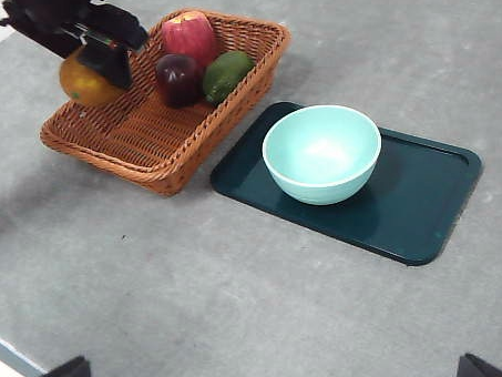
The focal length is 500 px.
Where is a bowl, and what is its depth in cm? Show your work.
Position in the image: (323, 150)
Opposite edges: (263, 155), (378, 155)
Size in pixels = 378 - 263 = 115 px
Actual size ~ 11.6 cm
Distance = focal length * actual size / size in pixels = 500 * 11.6 / 115 = 50.4 cm
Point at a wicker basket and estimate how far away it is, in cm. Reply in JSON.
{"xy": [152, 144], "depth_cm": 61.8}
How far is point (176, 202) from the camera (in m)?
0.566
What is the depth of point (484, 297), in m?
0.445
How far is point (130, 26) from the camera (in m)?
0.495
